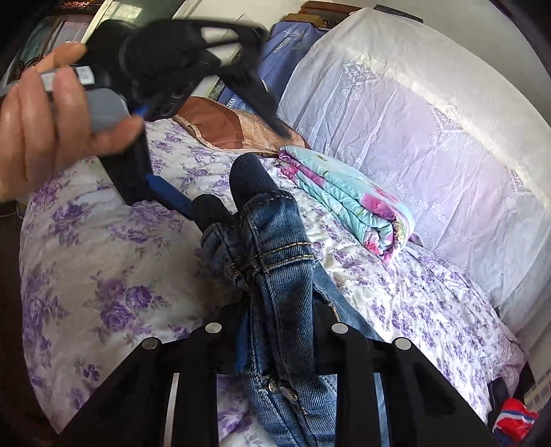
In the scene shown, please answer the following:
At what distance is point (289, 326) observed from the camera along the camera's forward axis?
0.307 ft

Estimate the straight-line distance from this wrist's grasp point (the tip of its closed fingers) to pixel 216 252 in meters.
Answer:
0.047

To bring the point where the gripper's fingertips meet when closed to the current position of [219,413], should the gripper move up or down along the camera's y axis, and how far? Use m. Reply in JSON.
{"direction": "down", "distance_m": 0.069}

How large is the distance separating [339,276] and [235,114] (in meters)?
0.498

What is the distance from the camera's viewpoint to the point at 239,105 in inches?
44.57

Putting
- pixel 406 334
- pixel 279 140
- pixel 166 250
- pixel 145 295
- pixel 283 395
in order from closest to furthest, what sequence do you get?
1. pixel 283 395
2. pixel 145 295
3. pixel 166 250
4. pixel 406 334
5. pixel 279 140

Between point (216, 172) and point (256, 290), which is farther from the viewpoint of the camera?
point (216, 172)

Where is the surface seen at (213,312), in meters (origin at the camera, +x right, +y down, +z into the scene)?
(-0.048, 0.059, 0.149)

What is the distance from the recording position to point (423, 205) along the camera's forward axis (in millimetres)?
701

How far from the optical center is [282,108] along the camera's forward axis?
94.8 centimetres

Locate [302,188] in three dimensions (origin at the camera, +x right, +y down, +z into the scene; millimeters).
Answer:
(70, -126, 568)

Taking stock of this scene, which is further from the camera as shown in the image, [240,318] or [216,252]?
[216,252]

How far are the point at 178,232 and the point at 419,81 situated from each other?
1.040 m

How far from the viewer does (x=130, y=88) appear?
0.080 meters

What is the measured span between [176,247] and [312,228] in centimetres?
26.4

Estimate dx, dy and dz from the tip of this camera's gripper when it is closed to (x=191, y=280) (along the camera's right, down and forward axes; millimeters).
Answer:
(-71, 0, 31)

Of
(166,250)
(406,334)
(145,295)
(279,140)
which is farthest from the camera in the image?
(279,140)

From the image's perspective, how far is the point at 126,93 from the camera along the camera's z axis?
0.080 meters

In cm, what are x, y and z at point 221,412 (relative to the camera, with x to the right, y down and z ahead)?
(-3.3, 10.6, 9.0)

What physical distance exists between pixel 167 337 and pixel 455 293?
33.49 inches

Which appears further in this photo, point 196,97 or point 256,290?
point 196,97

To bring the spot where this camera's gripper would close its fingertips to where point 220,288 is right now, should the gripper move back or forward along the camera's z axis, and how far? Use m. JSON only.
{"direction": "forward", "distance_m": 0.042}

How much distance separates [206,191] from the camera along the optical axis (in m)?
0.285

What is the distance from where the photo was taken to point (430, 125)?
0.606 meters

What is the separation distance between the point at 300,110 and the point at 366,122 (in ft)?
1.086

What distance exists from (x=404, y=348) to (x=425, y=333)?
38.9 centimetres

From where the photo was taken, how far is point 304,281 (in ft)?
0.342
